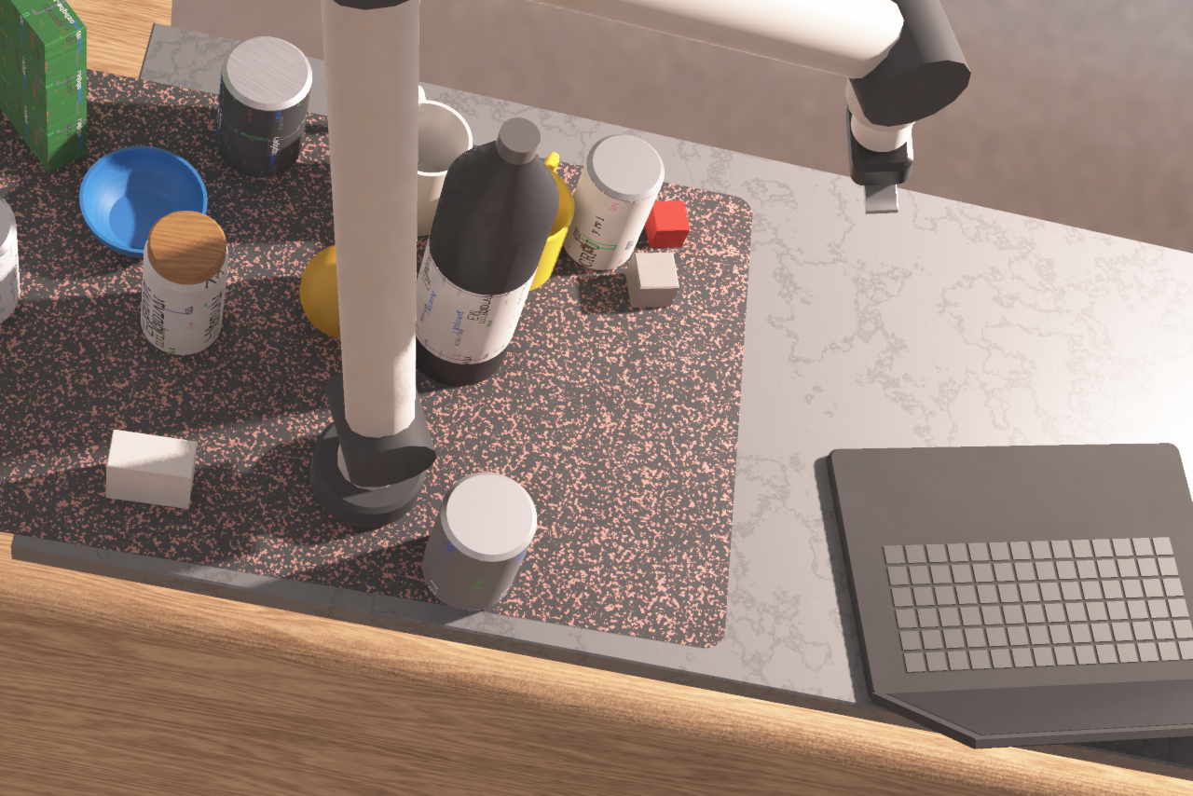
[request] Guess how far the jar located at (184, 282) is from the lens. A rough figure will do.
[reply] 1.6 m, roughly.
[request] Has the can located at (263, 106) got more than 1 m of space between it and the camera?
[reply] yes
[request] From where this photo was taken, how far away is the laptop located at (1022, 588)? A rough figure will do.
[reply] Estimated at 1.8 m.
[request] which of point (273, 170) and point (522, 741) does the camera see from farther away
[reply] Point (522, 741) is the farther one.
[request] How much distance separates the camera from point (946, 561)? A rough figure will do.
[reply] 1.8 m.
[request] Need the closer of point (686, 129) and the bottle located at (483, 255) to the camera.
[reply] Closer: the bottle located at (483, 255)
